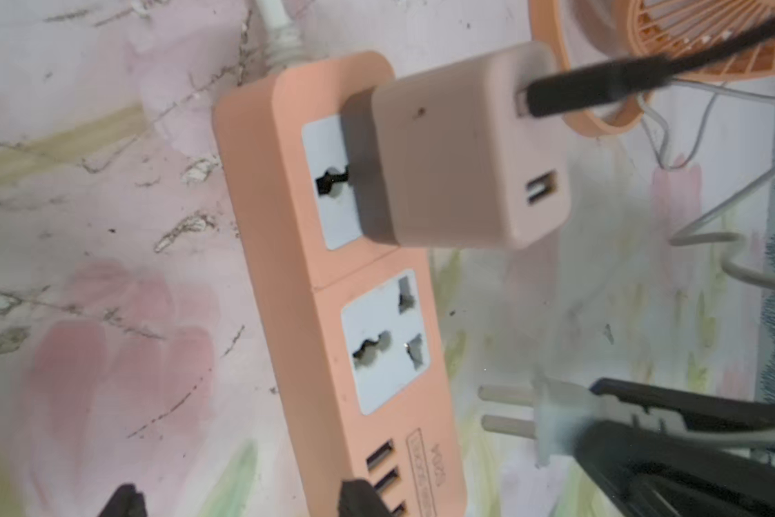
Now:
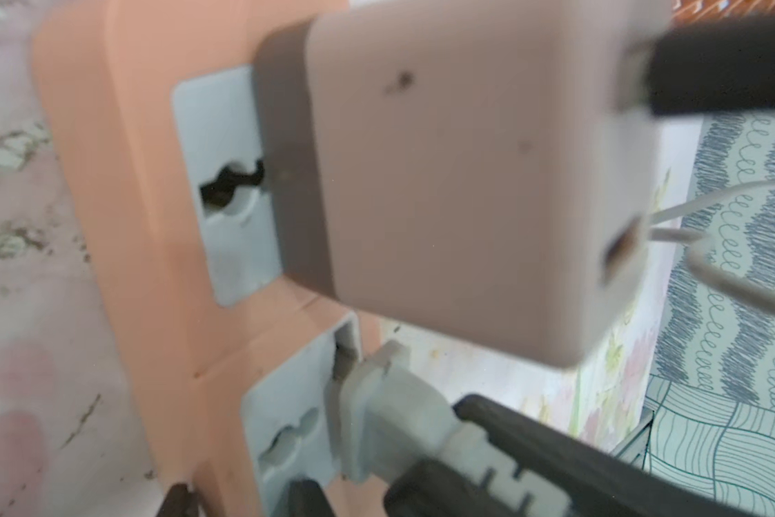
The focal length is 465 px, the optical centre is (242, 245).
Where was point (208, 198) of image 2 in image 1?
[320, 187]
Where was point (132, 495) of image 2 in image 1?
[263, 403]
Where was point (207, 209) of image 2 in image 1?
[319, 193]
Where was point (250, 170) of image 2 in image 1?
[341, 171]
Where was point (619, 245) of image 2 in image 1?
[537, 180]
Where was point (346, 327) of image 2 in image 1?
[406, 279]
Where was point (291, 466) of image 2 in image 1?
[376, 369]
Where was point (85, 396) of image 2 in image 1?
[235, 325]
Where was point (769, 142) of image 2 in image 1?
out of view
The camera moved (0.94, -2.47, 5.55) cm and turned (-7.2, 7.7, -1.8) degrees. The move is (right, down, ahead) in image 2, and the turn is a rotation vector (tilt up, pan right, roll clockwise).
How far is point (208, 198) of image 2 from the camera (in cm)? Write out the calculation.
In image 1: (320, 187)
Lens distortion: small
Corrected for the turn = (320, 187) rotated by (7.2, -7.7, 1.8) degrees = (261, 129)
Parallax in y = 129 - 198 = -69 px
Pixels from centre = 129 - 245 = -116 px
Depth = (focal length * move down - pixels from centre * move ahead) / parallax = (465 * (-2.47) - (-116) * 5.55) / (-69) = (-1148.55 - (-643.8)) / (-69) = -504.75 / (-69) = 7.3 cm
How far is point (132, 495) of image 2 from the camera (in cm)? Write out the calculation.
In image 1: (263, 403)
Lens distortion: small, but non-square pixels can throw off triangulation
Depth: about 10.8 cm
